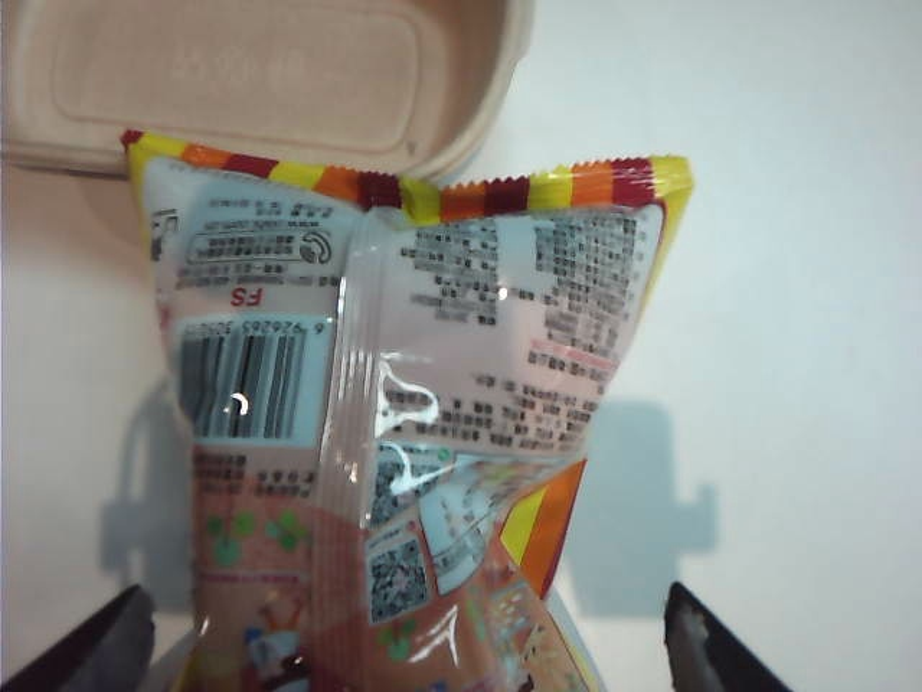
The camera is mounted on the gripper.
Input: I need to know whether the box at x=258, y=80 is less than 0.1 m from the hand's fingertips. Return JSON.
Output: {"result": false}
